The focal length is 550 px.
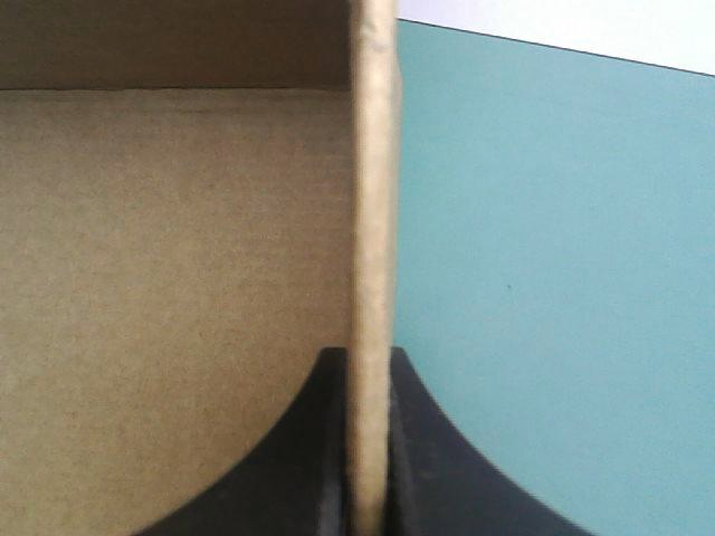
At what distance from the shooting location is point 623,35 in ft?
1.556

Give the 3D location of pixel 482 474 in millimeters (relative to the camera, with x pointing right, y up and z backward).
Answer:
(17, -31, -74)

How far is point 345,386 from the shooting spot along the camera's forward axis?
0.323ft

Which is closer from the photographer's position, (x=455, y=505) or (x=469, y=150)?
(x=455, y=505)

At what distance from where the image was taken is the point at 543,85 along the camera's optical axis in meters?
0.464

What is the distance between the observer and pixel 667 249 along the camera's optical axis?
15.79 inches

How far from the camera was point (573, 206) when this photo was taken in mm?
421

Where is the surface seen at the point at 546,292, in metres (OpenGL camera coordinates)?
(0.137, -0.036, -0.398)

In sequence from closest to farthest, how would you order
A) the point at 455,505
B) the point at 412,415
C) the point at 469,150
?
the point at 455,505, the point at 412,415, the point at 469,150

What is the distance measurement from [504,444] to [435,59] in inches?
12.57

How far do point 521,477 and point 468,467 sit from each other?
1.039 feet

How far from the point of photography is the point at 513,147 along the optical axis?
1.462 feet

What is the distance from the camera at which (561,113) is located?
0.453 meters

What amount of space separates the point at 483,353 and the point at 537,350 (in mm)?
37

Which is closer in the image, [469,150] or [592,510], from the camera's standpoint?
[592,510]

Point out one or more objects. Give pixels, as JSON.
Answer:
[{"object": "tray floor", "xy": [169, 280]}]

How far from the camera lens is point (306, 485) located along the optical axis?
0.229 ft

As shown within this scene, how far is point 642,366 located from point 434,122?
0.791 ft
